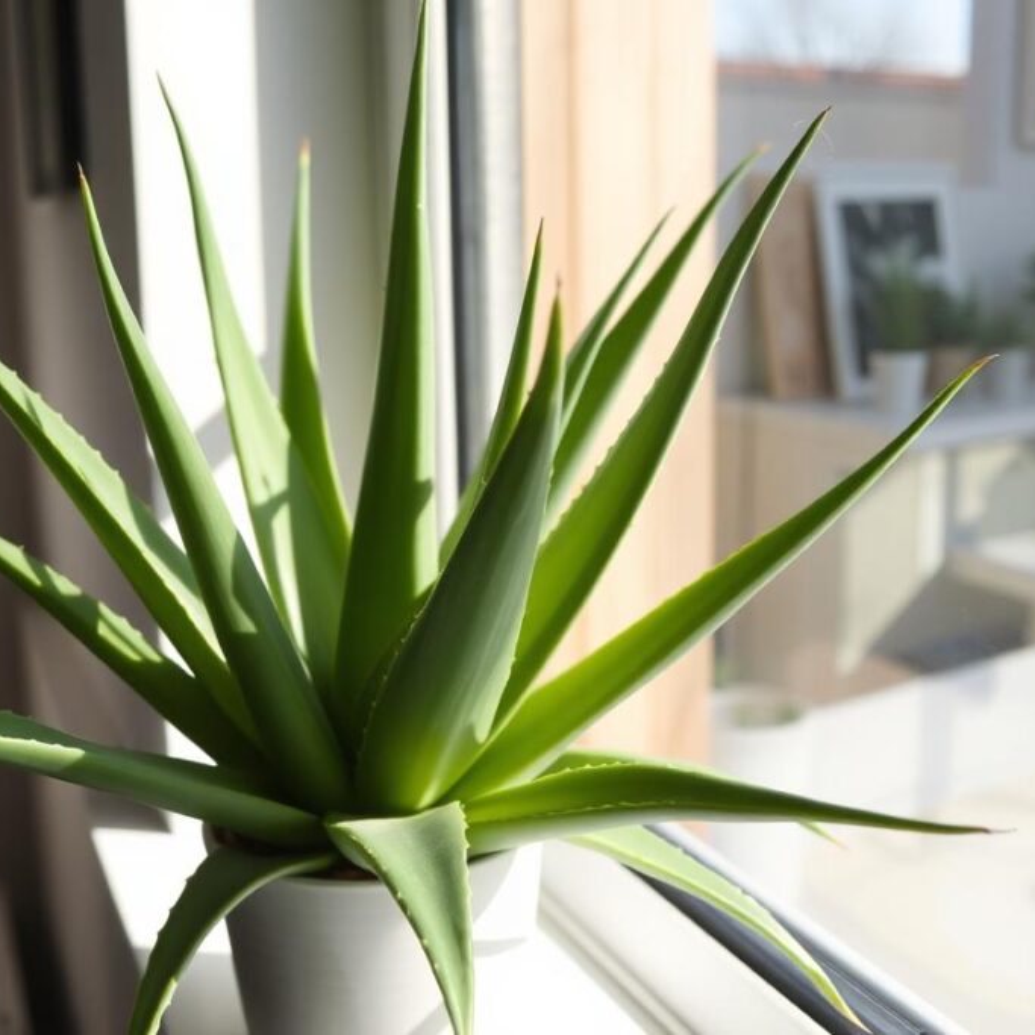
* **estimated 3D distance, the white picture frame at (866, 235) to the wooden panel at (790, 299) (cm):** 23
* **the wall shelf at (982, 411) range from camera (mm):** 3477
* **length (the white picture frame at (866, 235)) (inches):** 17
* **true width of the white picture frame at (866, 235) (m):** 0.28
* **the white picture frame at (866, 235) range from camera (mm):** 3782
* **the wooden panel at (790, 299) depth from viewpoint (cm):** 395
